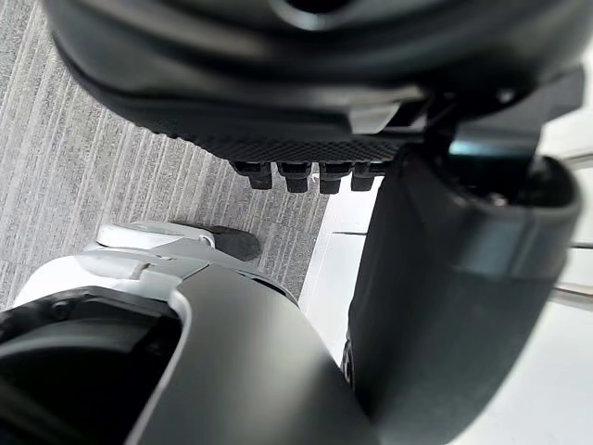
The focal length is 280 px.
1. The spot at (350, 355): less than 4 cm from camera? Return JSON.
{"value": false}
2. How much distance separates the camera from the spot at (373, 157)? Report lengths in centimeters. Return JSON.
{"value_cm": 8.0}
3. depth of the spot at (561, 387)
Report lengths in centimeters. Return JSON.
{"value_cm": 12.7}
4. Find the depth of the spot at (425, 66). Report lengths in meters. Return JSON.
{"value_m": 0.047}
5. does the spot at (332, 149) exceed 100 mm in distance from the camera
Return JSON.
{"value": false}
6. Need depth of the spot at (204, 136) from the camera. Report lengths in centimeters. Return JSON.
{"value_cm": 7.3}
